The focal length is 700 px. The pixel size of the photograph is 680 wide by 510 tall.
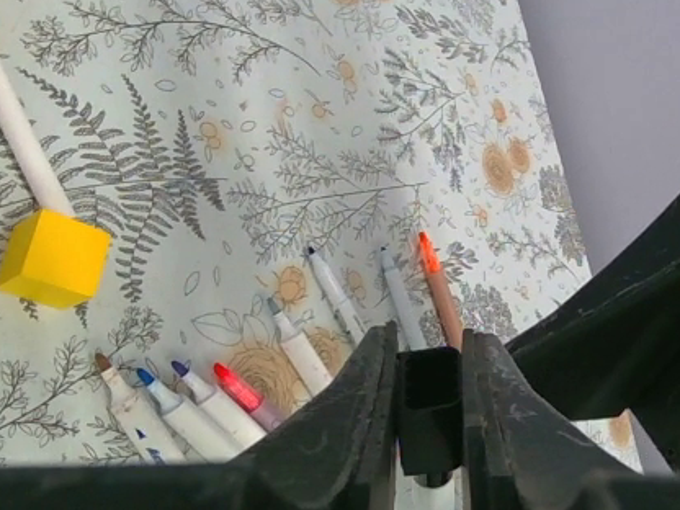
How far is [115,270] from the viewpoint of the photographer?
298 mm

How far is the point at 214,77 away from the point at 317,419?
291 mm

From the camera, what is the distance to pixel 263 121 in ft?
1.225

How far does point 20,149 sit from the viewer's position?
277 mm

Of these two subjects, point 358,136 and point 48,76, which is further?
point 358,136

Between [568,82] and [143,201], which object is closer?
[143,201]

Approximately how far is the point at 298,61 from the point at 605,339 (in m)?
0.277

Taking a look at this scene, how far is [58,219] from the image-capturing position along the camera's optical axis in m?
0.260

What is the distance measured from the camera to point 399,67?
47.0 cm

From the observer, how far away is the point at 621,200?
594 millimetres

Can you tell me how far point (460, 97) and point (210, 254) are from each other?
0.262 meters

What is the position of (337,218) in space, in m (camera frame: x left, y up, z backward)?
(0.000, 0.020, -0.393)

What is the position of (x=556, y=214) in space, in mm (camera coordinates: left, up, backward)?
(-184, 34, -576)

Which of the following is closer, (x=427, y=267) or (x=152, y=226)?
(x=152, y=226)

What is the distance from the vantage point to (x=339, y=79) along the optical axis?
16.67 inches

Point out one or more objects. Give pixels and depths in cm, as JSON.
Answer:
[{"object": "black cap", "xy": [427, 424], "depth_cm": 12.0}]

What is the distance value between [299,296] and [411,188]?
12.3cm

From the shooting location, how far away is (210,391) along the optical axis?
0.993ft
